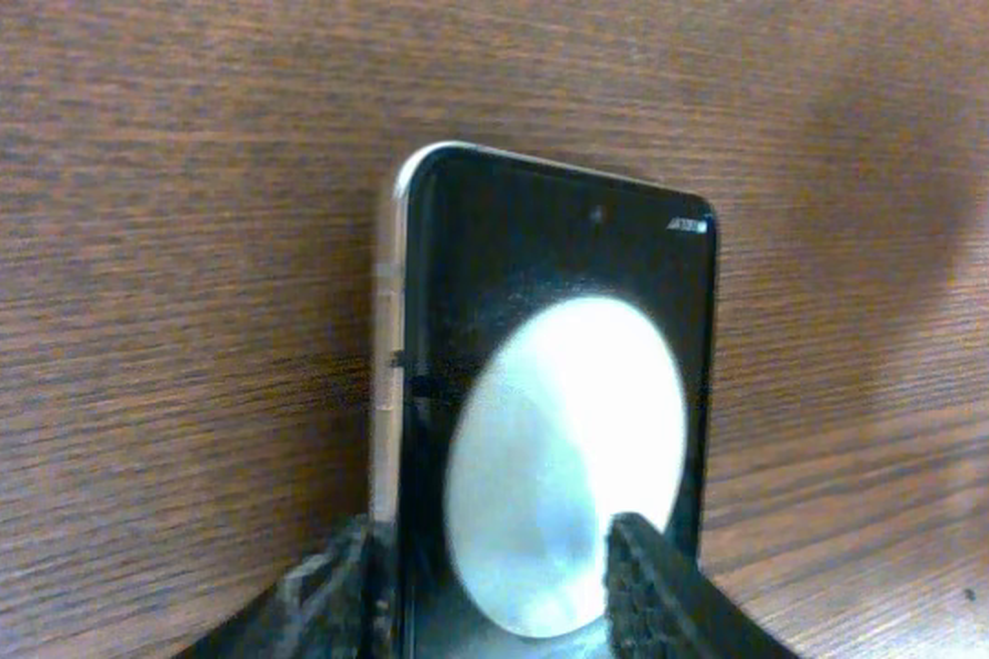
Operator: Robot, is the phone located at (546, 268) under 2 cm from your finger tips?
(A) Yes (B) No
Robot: B
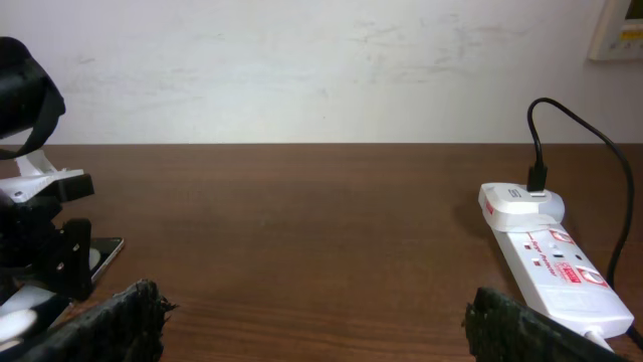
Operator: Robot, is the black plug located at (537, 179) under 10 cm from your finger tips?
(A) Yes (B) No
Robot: B
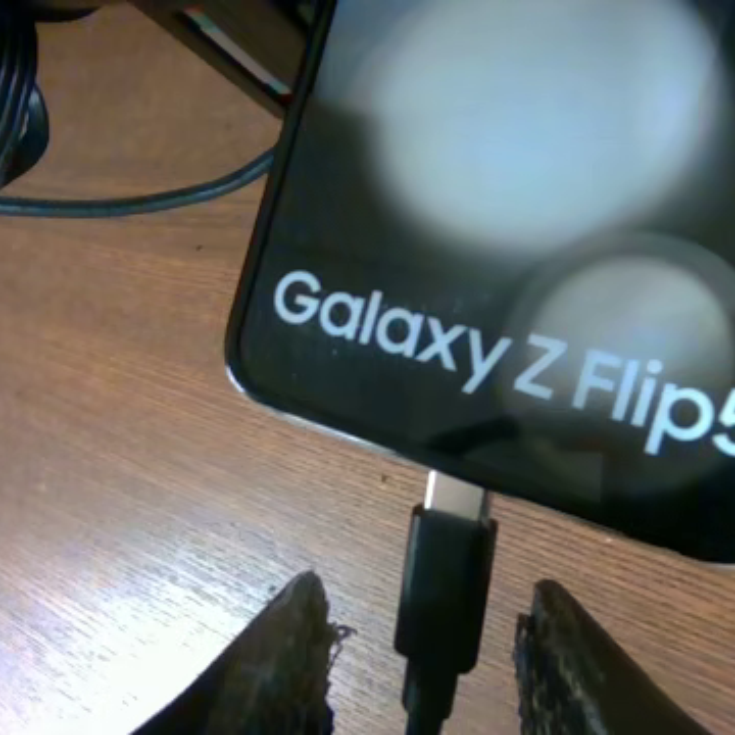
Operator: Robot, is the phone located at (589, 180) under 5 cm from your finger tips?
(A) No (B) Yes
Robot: A
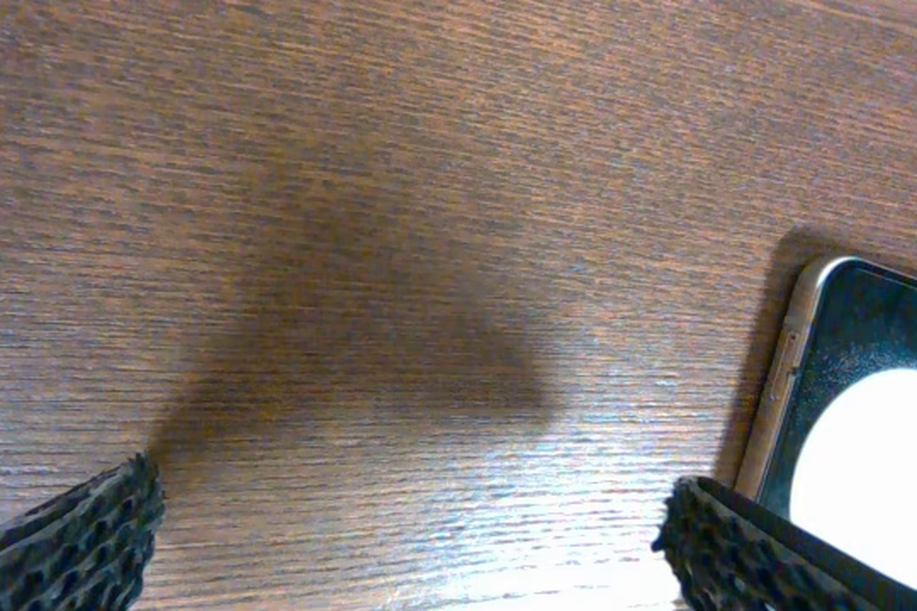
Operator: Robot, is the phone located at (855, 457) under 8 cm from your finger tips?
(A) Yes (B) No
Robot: B
